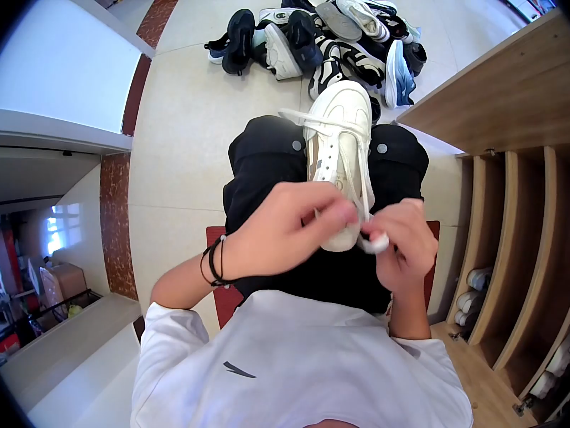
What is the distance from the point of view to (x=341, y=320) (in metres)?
0.35

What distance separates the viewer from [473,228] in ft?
2.04

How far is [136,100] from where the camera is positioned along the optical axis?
792 millimetres

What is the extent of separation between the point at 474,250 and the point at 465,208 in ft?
0.72

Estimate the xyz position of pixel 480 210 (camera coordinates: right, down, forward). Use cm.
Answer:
(75.5, -1.7, 60.0)

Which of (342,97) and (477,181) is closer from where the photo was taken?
(342,97)

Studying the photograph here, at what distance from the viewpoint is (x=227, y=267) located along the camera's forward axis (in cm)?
20.5

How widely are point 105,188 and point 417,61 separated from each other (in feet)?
5.30

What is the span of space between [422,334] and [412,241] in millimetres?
250

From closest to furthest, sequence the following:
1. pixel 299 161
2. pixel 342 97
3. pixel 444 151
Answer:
pixel 342 97, pixel 299 161, pixel 444 151

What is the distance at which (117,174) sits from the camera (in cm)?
88.3

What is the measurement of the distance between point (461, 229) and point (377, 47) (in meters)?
0.88

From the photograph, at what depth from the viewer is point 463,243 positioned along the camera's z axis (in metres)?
0.76

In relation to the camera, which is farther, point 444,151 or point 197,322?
point 444,151

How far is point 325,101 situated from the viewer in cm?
27.2

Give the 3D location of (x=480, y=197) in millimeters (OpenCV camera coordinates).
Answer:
(752, -67, 598)

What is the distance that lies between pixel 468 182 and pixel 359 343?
94.0 cm

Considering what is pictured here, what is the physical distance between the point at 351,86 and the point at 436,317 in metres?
1.12

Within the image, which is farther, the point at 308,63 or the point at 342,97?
the point at 308,63

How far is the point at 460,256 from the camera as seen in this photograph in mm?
772

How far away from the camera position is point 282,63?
0.66m

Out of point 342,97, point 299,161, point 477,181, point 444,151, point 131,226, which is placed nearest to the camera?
point 342,97

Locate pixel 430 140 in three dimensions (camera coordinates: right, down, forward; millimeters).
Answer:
(625, -319, 757)
